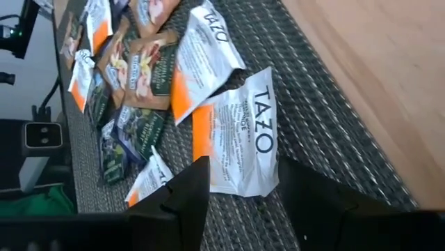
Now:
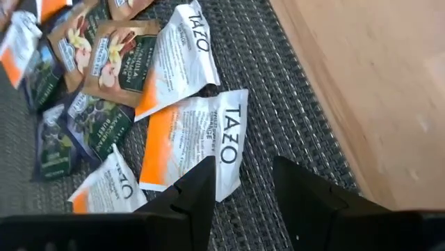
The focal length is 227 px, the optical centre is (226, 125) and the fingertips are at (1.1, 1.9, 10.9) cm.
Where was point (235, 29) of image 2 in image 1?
[241, 20]
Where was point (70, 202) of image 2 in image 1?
[127, 202]
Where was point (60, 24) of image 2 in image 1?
[105, 52]
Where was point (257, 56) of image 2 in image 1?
[264, 40]
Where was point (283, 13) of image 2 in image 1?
out of view
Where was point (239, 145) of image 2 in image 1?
[273, 130]
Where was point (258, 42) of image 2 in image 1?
[263, 27]
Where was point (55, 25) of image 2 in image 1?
[102, 54]
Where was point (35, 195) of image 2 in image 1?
[103, 198]
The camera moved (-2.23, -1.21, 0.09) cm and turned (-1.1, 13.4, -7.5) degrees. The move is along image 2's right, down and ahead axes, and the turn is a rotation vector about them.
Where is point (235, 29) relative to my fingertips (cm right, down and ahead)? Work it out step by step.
In image 1: (241, 20)
Lens distortion: small
Corrected for the turn = (241, 20) rotated by (1.1, -13.4, 7.5) degrees = (202, 14)
Shift in x = 202 - 235 = -33 px
Pixels from centre = 202 - 226 = -24 px
Depth = (focal length · move right - pixels from centre · move ahead) / shift = (227 · (-2.23) - (-24) · 0.09) / (-33) = (-506.21 - (-2.16)) / (-33) = -504.05 / (-33) = 15.3 cm
Right of the camera = (x - centre x) · depth / focal length = (235 - 226) · 15.3 / 227 = 0.6 cm
Down from the camera = (y - centre y) · depth / focal length = (29 - 125) · 15.3 / 227 = -6.5 cm
From the fingertips = (right, down, depth) - fingertips = (0.6, -6.5, 15.3) - (1.1, 1.9, 10.9) = (-0.5, -8.4, 4.4) cm
Between the fingers? no
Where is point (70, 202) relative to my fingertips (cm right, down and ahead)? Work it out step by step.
In image 1: (127, 202)
Lens distortion: small
Corrected for the turn = (127, 202) rotated by (1.1, -13.4, 7.5) degrees = (45, 189)
Shift in x = 45 - 70 = -25 px
Pixels from centre = 45 - 226 = -181 px
Depth = (focal length · move right - pixels from centre · move ahead) / shift = (227 · (-2.23) - (-181) · 0.09) / (-25) = (-506.21 - (-16.29)) / (-25) = -489.92 / (-25) = 19.6 cm
Right of the camera ≈ -13.7 cm
Down from the camera ≈ 6.7 cm
From the fingertips = (right, down, depth) - fingertips = (-13.7, 6.7, 19.6) - (1.1, 1.9, 10.9) = (-14.8, 4.8, 8.7) cm
Between the fingers? no
